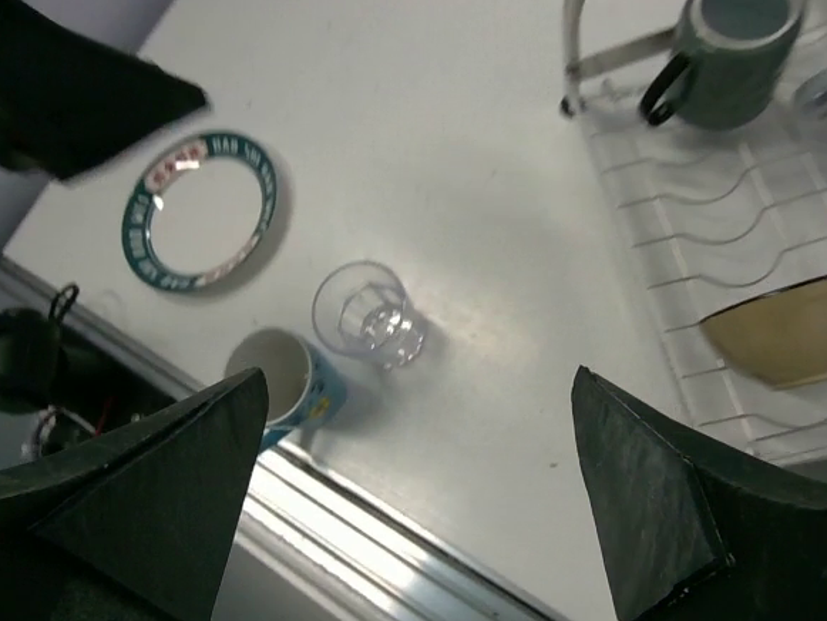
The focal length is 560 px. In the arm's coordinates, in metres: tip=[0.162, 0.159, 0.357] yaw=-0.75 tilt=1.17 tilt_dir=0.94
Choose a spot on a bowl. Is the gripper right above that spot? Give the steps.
Bowl: pixel (803, 334)
Spot straight below the gripper: (542, 445)
Gap right in the picture ≈ 0.172 m
Gap up in the picture ≈ 0.059 m
Picture right, in the arm's axes = (cos(yaw), sin(yaw)) = (cos(-0.75), sin(-0.75)) = (0.732, -0.682)
Picture up, in the arm's axes = (-sin(yaw), cos(yaw)) = (0.682, 0.732)
Move = gap right × picture right + gap up × picture up = 0.172 × (0.732, -0.682) + 0.059 × (0.682, 0.732) = (0.166, -0.074) m
Goal = tip + move = (0.162, 0.159) + (0.166, -0.074) = (0.328, 0.085) m
Distance to move = √(0.166² + (-0.074)²) = 0.182 m
Lined up (within 0.02 m)? 0.182 ≥ 0.02, so no
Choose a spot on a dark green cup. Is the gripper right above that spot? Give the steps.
Dark green cup: pixel (740, 23)
Spot straight below the gripper: (542, 445)
Gap right in the picture ≈ 0.168 m
Gap up in the picture ≈ 0.292 m
Picture right, in the arm's axes = (cos(yaw), sin(yaw)) = (cos(-0.75), sin(-0.75)) = (0.732, -0.682)
Picture up, in the arm's axes = (-sin(yaw), cos(yaw)) = (0.682, 0.732)
Move = gap right × picture right + gap up × picture up = 0.168 × (0.732, -0.682) + 0.292 × (0.682, 0.732) = (0.322, 0.099) m
Goal = tip + move = (0.162, 0.159) + (0.322, 0.099) = (0.484, 0.258) m
Distance to move = √(0.322² + 0.099²) = 0.337 m
Lined up (within 0.02 m)? 0.337 ≥ 0.02, so no
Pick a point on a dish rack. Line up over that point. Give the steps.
Dish rack: pixel (759, 208)
Spot straight below the gripper: (542, 445)
Gap right in the picture ≈ 0.186 m
Gap up in the picture ≈ 0.184 m
Picture right, in the arm's axes = (cos(yaw), sin(yaw)) = (cos(-0.75), sin(-0.75)) = (0.732, -0.682)
Picture up, in the arm's axes = (-sin(yaw), cos(yaw)) = (0.682, 0.732)
Move = gap right × picture right + gap up × picture up = 0.186 × (0.732, -0.682) + 0.184 × (0.682, 0.732) = (0.262, 0.008) m
Goal = tip + move = (0.162, 0.159) + (0.262, 0.008) = (0.424, 0.167) m
Distance to move = √(0.262² + 0.008²) = 0.262 m
Already lined up (within 0.02 m)? 0.262 ≥ 0.02, so no
